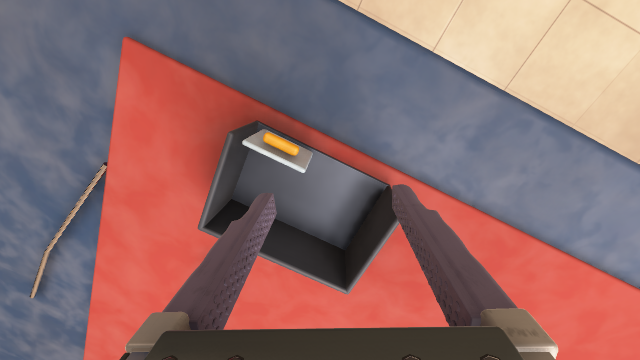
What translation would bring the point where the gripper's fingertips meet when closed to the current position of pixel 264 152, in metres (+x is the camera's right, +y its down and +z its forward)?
(-0.048, -0.033, 0.006)

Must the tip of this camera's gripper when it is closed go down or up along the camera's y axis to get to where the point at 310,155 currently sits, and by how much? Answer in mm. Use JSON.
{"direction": "up", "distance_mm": 35}

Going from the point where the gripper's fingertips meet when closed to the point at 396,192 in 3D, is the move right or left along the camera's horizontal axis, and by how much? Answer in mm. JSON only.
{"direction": "right", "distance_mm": 39}

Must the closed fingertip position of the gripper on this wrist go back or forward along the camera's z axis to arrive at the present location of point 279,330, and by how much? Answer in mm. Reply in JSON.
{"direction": "back", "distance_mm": 110}

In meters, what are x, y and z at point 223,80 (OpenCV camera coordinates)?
(-0.087, -0.090, 0.218)

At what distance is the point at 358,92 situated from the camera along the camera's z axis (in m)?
0.212

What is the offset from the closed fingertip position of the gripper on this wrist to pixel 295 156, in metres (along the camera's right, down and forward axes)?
(-0.028, -0.032, 0.022)

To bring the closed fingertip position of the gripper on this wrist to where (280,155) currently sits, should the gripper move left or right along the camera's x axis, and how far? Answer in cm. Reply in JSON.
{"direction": "left", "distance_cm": 3.8}

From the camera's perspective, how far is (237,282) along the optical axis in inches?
4.07

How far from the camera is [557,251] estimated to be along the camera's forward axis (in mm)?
242

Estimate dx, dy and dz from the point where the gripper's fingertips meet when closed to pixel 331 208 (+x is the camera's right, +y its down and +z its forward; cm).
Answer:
(0.3, 1.5, 7.5)

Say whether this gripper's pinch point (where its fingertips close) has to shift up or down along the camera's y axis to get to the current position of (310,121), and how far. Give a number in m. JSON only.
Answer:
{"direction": "up", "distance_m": 0.068}

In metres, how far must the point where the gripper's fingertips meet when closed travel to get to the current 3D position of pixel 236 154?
0.086

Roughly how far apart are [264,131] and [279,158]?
1.90 inches

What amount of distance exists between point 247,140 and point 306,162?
0.153ft

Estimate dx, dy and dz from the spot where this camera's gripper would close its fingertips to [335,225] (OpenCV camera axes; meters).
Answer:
(0.007, 0.033, 0.081)

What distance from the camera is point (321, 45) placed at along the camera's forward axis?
20.1 centimetres

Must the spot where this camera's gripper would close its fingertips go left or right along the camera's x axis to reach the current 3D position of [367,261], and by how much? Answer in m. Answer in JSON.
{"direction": "right", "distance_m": 0.030}

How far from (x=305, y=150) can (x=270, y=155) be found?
0.157 feet

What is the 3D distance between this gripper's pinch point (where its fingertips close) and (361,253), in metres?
0.072
